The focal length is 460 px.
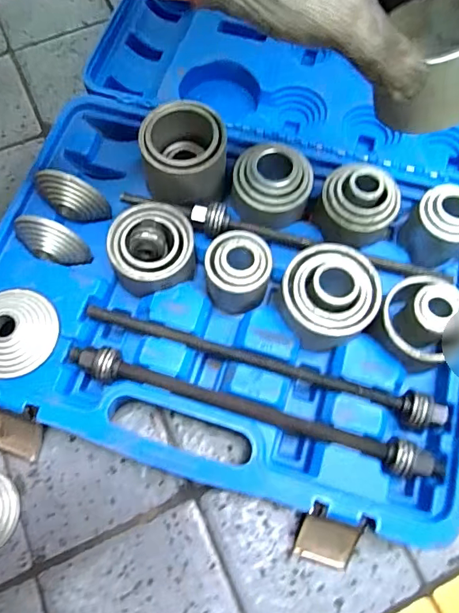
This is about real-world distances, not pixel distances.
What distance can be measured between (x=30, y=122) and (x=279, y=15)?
0.415 m

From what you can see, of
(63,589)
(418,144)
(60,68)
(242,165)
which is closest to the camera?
(63,589)

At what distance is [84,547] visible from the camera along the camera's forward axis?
1.313 ft

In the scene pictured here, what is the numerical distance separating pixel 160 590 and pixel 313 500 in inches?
6.22

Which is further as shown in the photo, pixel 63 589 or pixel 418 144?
pixel 418 144

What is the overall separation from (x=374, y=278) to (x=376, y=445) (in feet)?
0.486

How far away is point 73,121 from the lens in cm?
51.3

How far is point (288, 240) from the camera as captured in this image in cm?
46.6

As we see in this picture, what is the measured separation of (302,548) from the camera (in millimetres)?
405

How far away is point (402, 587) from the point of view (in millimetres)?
402

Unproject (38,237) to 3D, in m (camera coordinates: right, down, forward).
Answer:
(-0.185, -0.066, 0.433)

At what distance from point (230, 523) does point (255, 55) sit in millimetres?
540

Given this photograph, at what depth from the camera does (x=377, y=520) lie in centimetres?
37.0

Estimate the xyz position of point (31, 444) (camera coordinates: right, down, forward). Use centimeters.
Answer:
(-19.2, 13.3, 42.8)

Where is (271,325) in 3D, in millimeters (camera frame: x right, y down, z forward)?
(40, 18, 442)

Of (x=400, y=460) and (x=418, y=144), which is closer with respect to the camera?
(x=400, y=460)

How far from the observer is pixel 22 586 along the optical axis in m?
0.388

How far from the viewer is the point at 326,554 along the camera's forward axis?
0.400 meters

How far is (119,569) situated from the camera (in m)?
0.395

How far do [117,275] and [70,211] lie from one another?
0.276ft

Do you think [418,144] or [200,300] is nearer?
[200,300]

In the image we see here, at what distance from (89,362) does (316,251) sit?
234 mm

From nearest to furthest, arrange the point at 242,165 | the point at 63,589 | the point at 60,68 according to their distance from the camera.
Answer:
the point at 63,589
the point at 242,165
the point at 60,68
